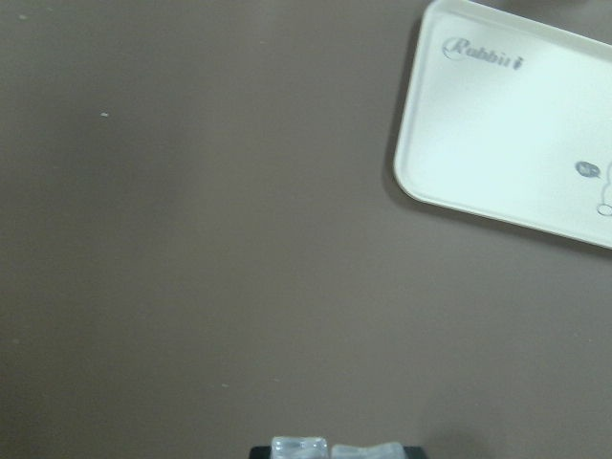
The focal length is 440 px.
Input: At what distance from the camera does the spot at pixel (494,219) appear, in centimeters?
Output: 42.4
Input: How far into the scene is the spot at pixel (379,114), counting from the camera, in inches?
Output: 16.8
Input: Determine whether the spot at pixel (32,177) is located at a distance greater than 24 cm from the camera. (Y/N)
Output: Y
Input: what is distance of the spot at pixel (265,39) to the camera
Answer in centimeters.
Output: 42.3
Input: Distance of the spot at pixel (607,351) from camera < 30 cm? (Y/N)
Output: N
